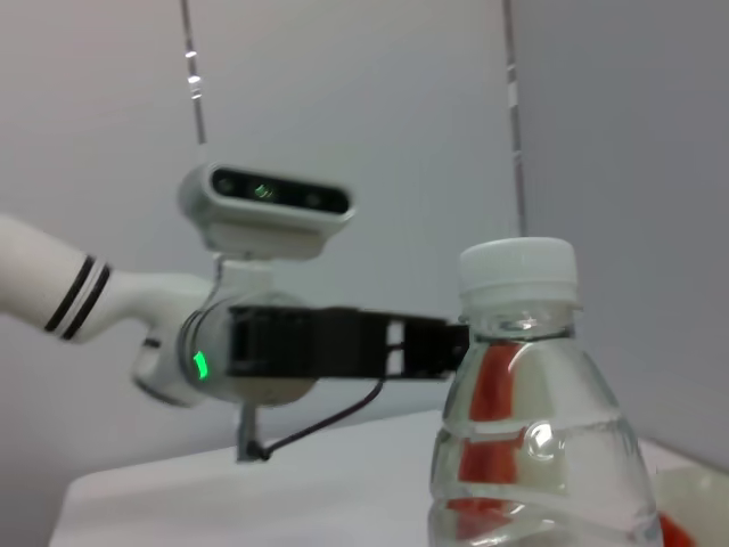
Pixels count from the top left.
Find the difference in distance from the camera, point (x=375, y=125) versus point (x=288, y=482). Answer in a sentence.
Point (x=375, y=125) is 17.1 cm farther back.
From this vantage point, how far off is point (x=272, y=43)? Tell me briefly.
Around 83.7 cm.
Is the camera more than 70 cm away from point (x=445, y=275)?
Yep
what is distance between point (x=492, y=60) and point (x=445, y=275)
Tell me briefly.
Somewhere around 29.0 cm.
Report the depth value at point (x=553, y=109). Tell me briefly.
Maybe 84.3 cm.
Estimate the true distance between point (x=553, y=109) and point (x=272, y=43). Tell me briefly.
About 34.8 cm, straight-line.
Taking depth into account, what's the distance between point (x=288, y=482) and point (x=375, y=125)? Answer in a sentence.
It comes to 44.5 cm.
